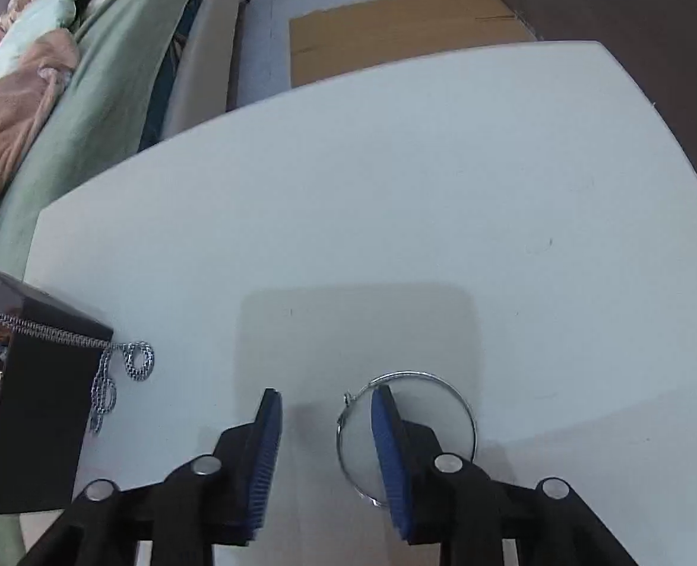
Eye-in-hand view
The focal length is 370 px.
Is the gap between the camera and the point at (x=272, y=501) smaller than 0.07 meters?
Nope.

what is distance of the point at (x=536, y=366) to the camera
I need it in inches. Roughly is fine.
5 inches.

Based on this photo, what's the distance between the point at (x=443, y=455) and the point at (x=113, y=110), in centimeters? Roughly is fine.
49 centimeters.

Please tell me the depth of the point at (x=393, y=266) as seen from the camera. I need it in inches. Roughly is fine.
6 inches.

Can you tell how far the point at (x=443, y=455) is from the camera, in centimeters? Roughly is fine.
8 centimeters.

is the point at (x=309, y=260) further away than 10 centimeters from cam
Yep.

